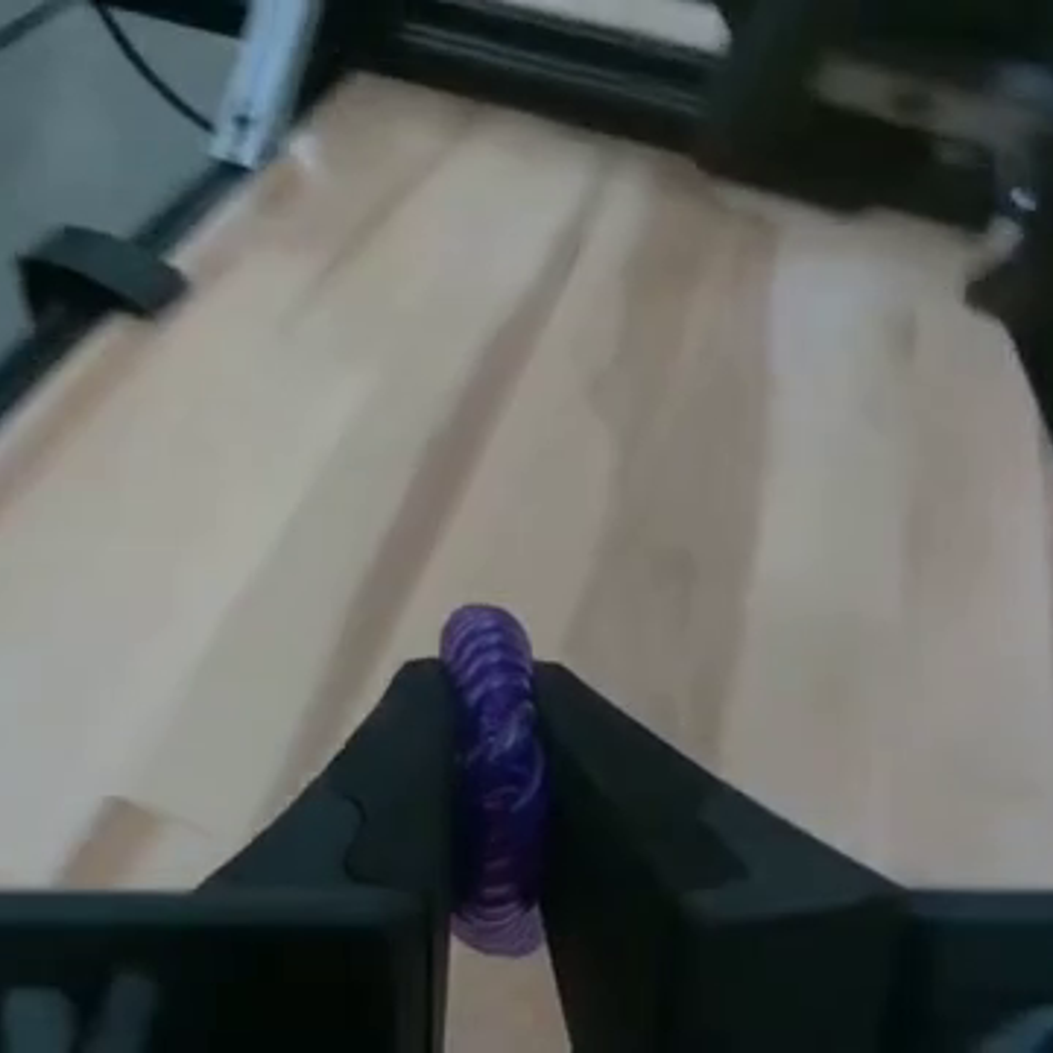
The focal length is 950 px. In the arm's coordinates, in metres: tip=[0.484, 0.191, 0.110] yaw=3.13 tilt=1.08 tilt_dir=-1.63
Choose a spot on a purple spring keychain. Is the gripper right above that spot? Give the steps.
Purple spring keychain: pixel (492, 767)
Where the gripper would land: (489, 693)
Error right in the picture ~ -0.003 m
Error up in the picture ~ -0.016 m
Picture right, in the arm's axes = (cos(yaw), sin(yaw)) = (cos(3.13), sin(3.13)) = (-1.000, 0.012)
Picture up, in the arm's axes = (-sin(yaw), cos(yaw)) = (-0.012, -1.000)
Move = error right * picture right + error up * picture up = -0.003 * (-1.000, 0.012) + (-0.016) * (-0.012, -1.000) = (0.003, 0.016) m
Target = tip + move = (0.484, 0.191) + (0.003, 0.016) = (0.487, 0.207) m
Length of the move = sqrt(0.003**2 + 0.016**2) = 0.016 m
Lined up (within 0.02 m)? 0.016 < 0.02, so yes
